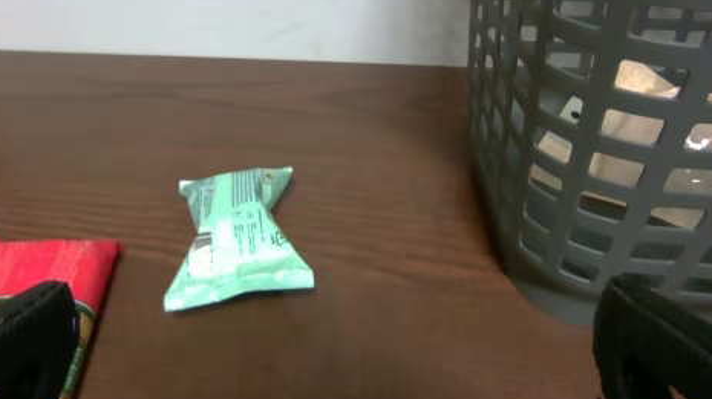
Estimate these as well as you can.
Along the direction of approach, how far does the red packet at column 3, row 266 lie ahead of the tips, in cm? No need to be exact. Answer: 16 cm.
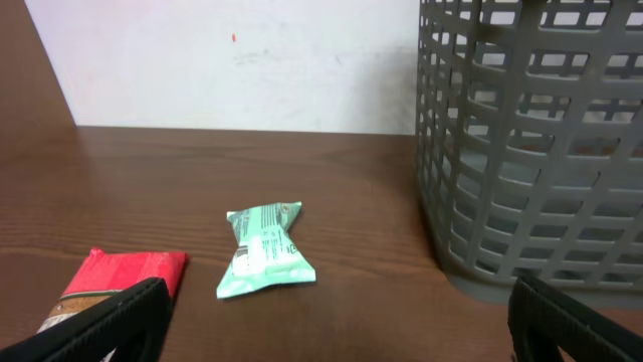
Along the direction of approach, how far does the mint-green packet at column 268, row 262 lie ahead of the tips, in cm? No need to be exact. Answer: 16 cm.
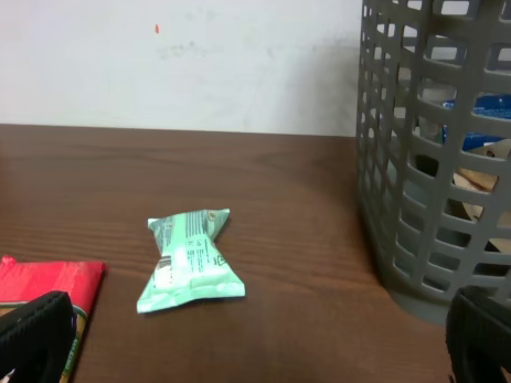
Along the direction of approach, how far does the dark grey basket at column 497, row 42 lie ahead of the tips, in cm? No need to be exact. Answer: 11 cm.
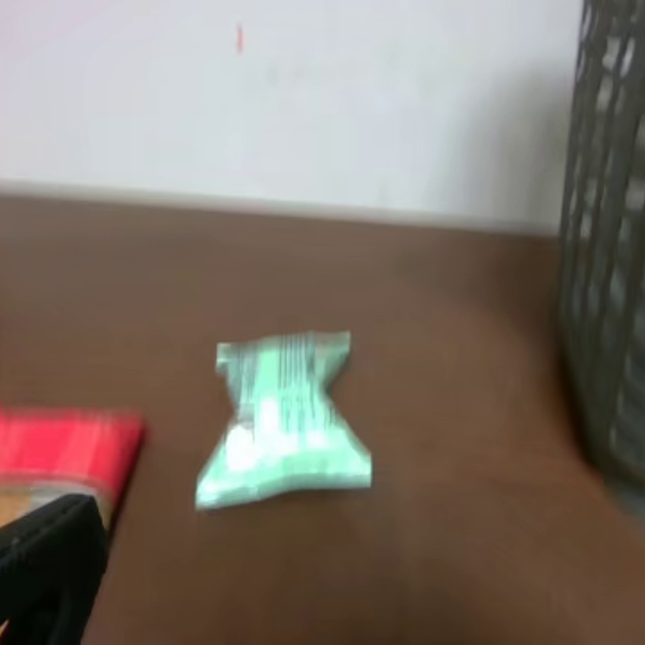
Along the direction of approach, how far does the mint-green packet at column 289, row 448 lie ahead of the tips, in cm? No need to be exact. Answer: 17 cm.
